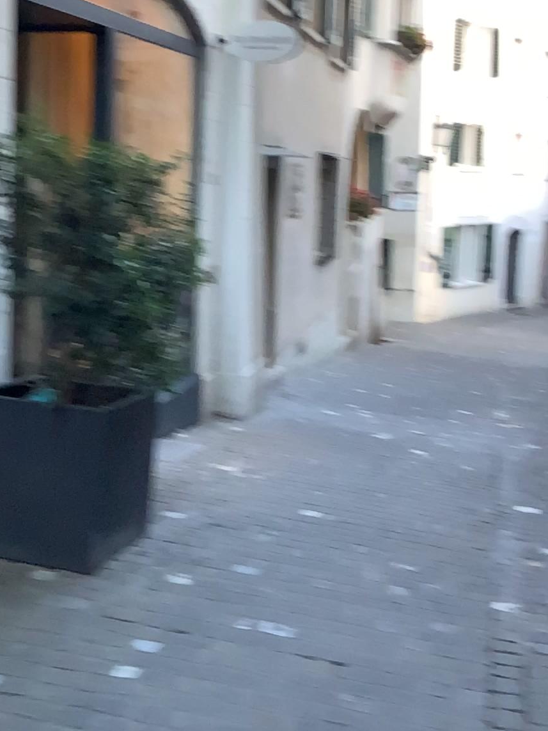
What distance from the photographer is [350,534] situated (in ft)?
15.4

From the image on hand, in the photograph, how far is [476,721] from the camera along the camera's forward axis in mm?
2976

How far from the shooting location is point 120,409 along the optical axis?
3.94 m

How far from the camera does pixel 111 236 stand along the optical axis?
384 centimetres

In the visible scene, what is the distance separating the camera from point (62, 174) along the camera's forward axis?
149 inches

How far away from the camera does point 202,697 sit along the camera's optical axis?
2931 millimetres

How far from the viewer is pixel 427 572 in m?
4.23

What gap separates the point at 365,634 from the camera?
3.52 m

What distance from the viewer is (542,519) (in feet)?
17.0

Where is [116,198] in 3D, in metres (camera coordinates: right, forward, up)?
(-0.61, 3.86, 0.64)

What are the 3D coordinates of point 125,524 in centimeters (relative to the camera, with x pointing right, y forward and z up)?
(-58, 404, -62)

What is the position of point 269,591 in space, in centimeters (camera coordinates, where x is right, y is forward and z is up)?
(-2, 384, -82)
